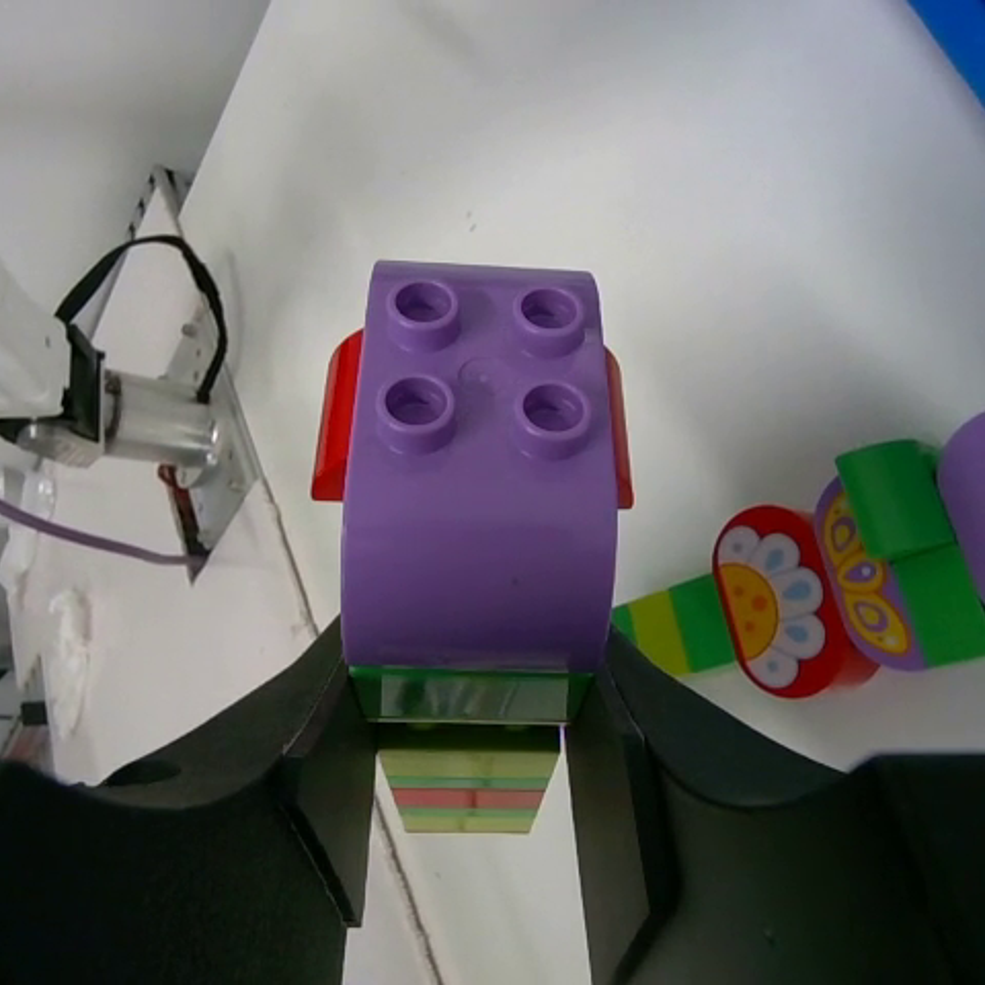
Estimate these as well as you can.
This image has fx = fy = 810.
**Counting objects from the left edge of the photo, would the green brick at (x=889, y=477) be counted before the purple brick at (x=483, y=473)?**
no

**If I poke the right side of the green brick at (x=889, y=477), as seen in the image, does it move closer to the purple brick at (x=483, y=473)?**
yes

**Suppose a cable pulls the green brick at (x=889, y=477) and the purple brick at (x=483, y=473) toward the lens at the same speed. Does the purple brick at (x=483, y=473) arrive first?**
yes

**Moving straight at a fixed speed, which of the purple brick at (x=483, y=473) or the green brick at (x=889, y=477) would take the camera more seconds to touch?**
the green brick

